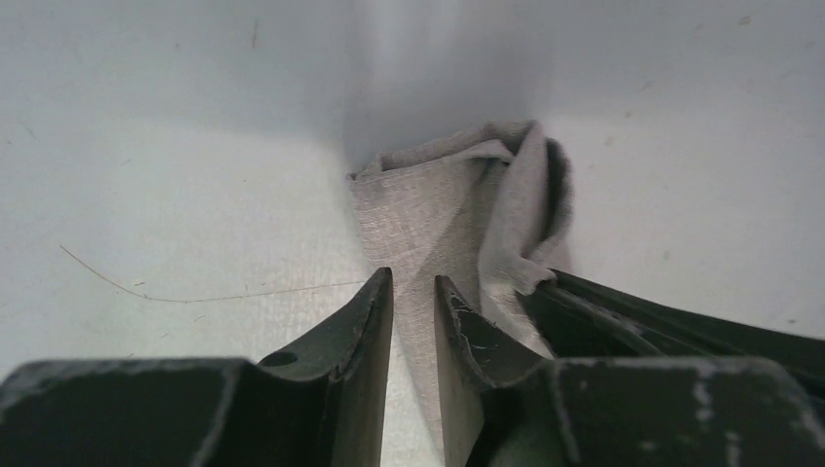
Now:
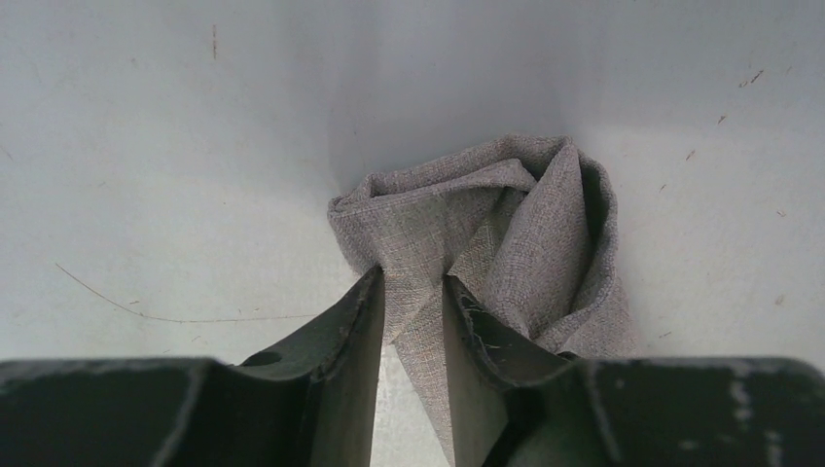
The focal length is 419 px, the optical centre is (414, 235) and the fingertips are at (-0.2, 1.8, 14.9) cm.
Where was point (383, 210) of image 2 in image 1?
[401, 177]
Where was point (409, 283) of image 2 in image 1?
[413, 243]
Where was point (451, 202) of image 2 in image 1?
[450, 172]
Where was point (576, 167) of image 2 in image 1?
[544, 141]
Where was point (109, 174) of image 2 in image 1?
[135, 152]
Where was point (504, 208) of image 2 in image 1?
[488, 178]
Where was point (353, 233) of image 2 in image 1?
[370, 198]
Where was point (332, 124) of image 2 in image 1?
[348, 108]
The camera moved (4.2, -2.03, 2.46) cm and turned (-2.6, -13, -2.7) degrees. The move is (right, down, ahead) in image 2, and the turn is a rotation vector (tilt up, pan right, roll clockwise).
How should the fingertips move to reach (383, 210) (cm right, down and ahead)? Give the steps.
Same point in image 1: (401, 177)
Lens distortion: small
Without the rotation = (401, 177) rotated by (2.6, 13, 2.7) degrees = (501, 158)
Disparity in x = 501 - 383 = 118 px
Pixels from centre = 501 - 414 = 87 px
Depth = (focal length * move right - pixels from centre * move ahead) / disparity = (419 * 4.2 - 87 * 2.46) / 118 = (1759.8 - 214.02) / 118 = 1545.78 / 118 = 13.1 cm
Right of the camera = (x - centre x) * depth / focal length = (383 - 414) * 13.1 / 419 = -1.0 cm
Down from the camera = (y - centre y) * depth / focal length = (210 - 235) * 13.1 / 419 = -0.8 cm
Offset = (right, down, depth) - fingertips = (-1.0, -0.8, 13.1) - (-0.2, 1.8, 14.9) = (-0.8, -2.6, -1.8) cm
Between the fingers? no
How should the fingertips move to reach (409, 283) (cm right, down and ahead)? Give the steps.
Same point in image 1: (413, 243)
Lens distortion: small
Without the rotation = (413, 243) rotated by (2.6, 13, 2.7) degrees = (510, 226)
Disparity in x = 510 - 409 = 101 px
Pixels from centre = 510 - 414 = 96 px
Depth = (focal length * move right - pixels from centre * move ahead) / disparity = (419 * 4.2 - 96 * 2.46) / 101 = (1759.8 - 236.16) / 101 = 1523.64 / 101 = 15.1 cm
Right of the camera = (x - centre x) * depth / focal length = (409 - 414) * 15.1 / 419 = -0.2 cm
Down from the camera = (y - centre y) * depth / focal length = (283 - 235) * 15.1 / 419 = 1.7 cm
Offset = (right, down, depth) - fingertips = (-0.2, 1.7, 15.1) - (-0.2, 1.8, 14.9) = (0.0, -0.1, 0.2) cm
Between the fingers? yes
